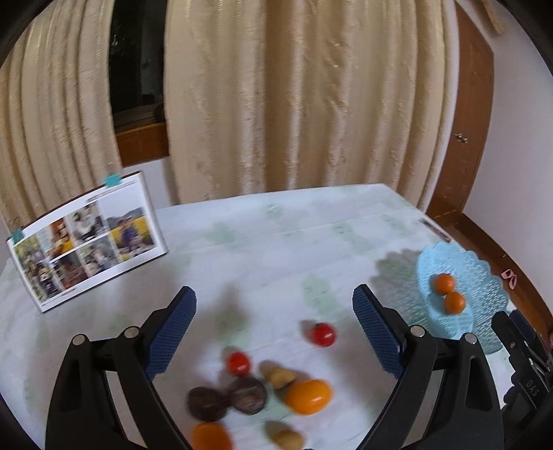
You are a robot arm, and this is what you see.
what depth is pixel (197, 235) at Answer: ~36.3 cm
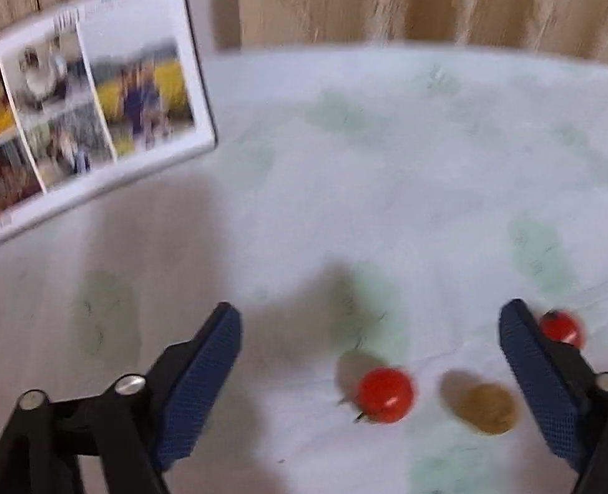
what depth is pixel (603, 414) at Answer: ~5.5 cm
